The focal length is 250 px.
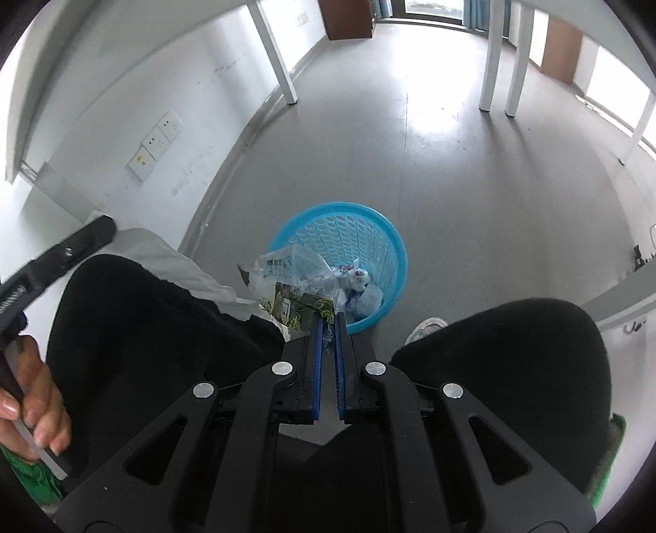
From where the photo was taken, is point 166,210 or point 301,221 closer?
point 301,221

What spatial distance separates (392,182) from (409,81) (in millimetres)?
821

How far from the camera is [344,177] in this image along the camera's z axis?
0.85 metres

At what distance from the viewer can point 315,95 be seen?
1.16 meters

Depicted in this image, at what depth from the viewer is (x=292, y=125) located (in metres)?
1.06

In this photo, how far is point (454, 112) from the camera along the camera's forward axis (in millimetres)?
906

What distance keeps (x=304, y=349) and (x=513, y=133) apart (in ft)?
4.16

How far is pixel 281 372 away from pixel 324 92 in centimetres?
144.8

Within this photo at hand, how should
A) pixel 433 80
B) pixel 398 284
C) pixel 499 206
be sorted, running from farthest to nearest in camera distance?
pixel 433 80, pixel 499 206, pixel 398 284

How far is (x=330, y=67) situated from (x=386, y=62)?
379 mm

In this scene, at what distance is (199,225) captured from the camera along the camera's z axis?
2.840 feet

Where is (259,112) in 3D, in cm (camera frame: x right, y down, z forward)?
(-34.6, -76.4, 108.9)

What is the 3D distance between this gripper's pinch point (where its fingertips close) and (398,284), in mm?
317

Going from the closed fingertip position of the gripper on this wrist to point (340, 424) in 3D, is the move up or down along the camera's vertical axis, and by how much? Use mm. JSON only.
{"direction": "down", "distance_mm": 361}

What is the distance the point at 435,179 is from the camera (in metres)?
0.77

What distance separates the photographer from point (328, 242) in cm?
60.1

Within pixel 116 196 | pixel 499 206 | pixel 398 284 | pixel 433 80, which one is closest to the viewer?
pixel 398 284

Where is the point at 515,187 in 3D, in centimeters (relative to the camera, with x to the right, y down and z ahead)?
(67.2, -27.1, 69.0)

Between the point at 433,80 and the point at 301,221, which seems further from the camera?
the point at 433,80

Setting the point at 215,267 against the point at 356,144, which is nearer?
the point at 215,267

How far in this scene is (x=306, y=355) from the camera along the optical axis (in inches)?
3.46

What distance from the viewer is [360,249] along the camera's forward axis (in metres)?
0.61

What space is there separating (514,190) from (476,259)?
35.0 cm

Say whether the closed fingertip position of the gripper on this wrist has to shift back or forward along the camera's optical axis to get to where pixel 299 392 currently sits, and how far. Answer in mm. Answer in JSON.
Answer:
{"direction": "back", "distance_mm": 60}

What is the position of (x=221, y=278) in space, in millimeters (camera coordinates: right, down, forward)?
(-350, 52, 782)

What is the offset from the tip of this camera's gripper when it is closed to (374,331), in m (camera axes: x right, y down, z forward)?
(0.118, 0.137, 0.486)

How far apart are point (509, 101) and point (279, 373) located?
55.01 inches
